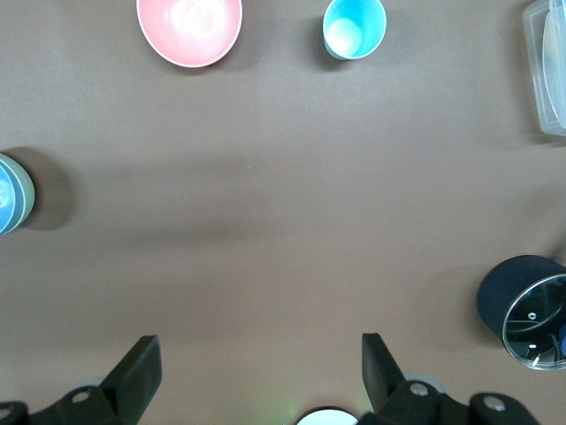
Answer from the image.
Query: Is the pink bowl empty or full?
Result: The pink bowl looks empty.
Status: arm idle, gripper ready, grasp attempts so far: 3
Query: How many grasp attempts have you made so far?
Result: 3 attempts
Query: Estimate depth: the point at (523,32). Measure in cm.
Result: Approximately 48.6 centimetres.
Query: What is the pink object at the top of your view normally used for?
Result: It is a bowl, normally used for holding or serving food.
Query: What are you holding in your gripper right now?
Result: Nothing; the black gripper fingers are apart with no object gripped between them.
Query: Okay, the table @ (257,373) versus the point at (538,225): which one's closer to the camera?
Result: The point at (538,225) is nearer the lens.
